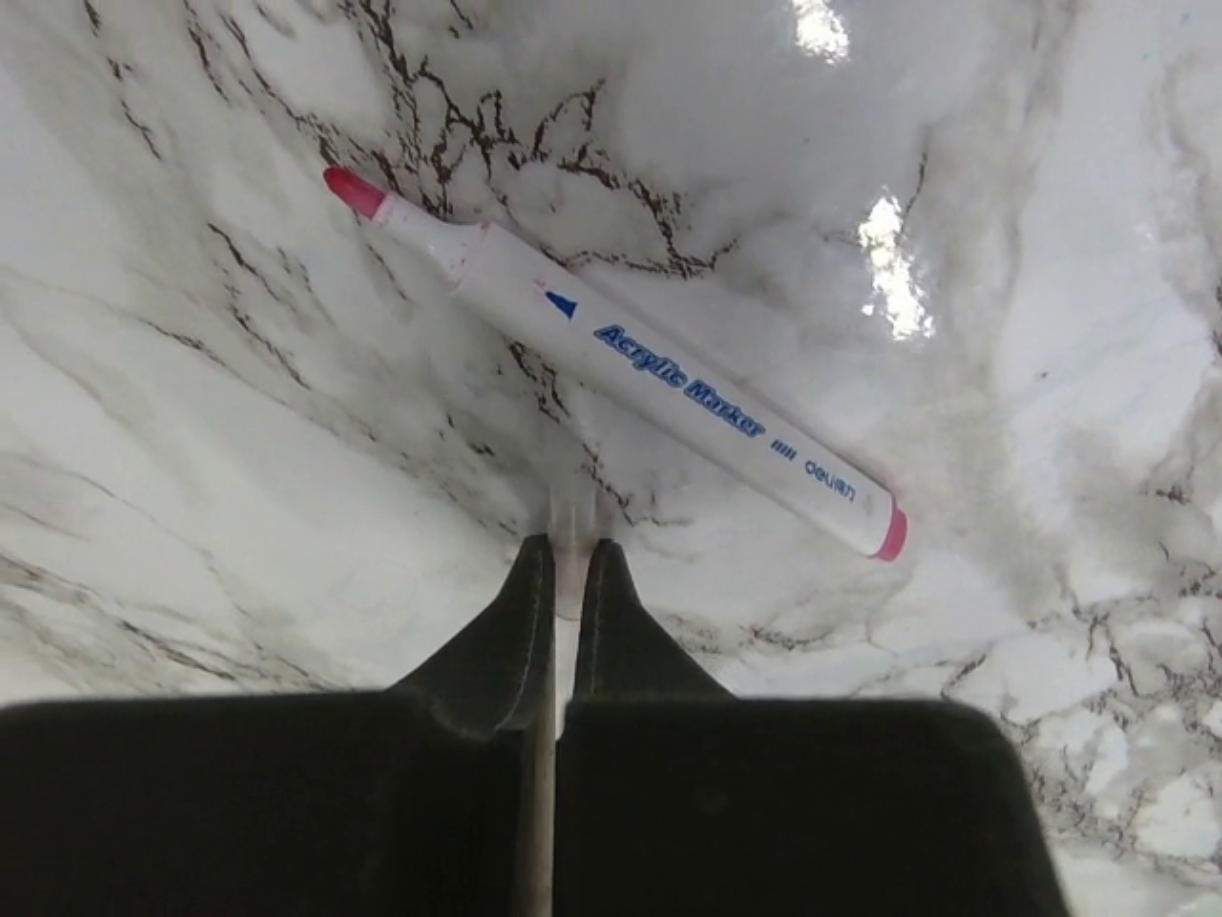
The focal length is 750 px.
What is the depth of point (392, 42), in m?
0.090
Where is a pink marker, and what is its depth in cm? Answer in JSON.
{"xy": [611, 354], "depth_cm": 10.9}
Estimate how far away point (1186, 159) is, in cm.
9.8
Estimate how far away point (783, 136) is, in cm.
9.7
